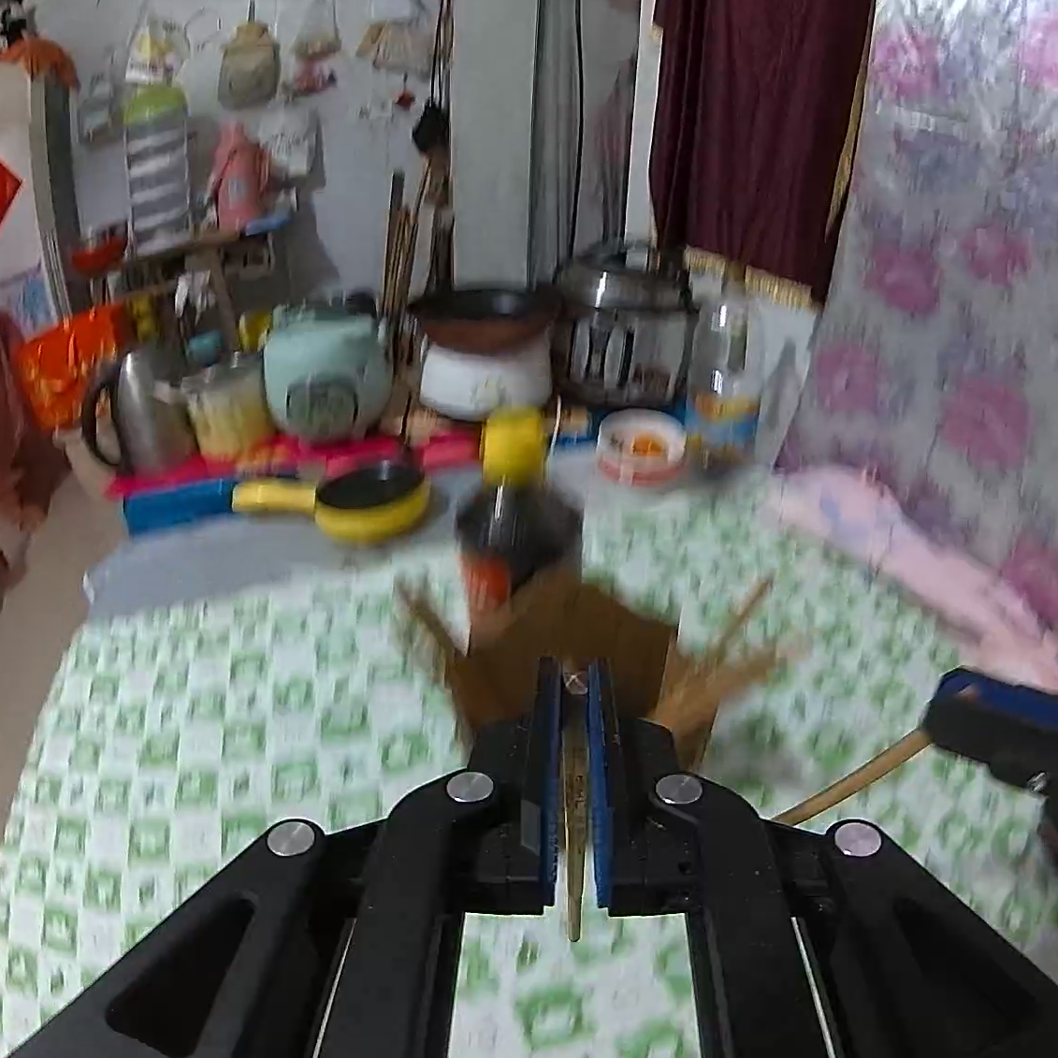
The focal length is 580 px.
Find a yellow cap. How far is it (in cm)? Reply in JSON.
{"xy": [512, 432], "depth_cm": 30.3}
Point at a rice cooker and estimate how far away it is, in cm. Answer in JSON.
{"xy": [620, 335], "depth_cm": 89.2}
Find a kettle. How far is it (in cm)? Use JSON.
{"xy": [148, 407], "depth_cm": 76.1}
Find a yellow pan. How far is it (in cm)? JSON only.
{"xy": [382, 500], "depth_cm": 68.9}
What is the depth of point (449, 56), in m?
1.55
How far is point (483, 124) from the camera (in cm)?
172.5
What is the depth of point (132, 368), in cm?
73.0
